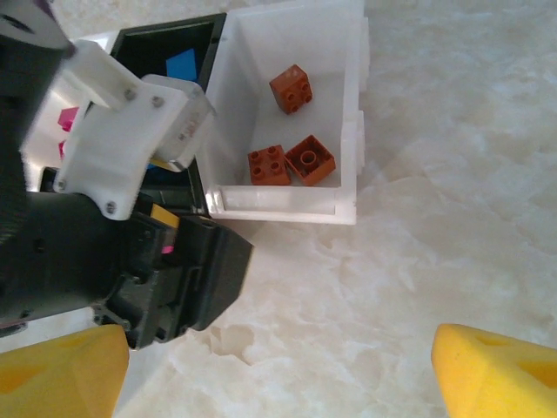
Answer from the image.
The vertical direction in the picture that takes the orange brick at pixel 267,165 to the brown lego at pixel 291,87 is up.
The correct sideways move for the gripper to line up with the brown lego at pixel 291,87 is to the right.
